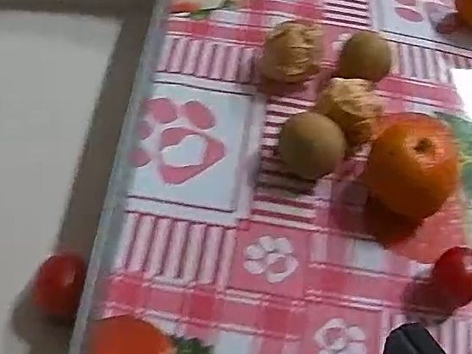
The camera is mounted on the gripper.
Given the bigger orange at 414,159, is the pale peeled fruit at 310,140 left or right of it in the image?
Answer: left
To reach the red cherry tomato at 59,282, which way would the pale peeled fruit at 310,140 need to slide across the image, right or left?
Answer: left
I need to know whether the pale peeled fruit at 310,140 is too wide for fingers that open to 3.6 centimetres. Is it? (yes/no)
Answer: no
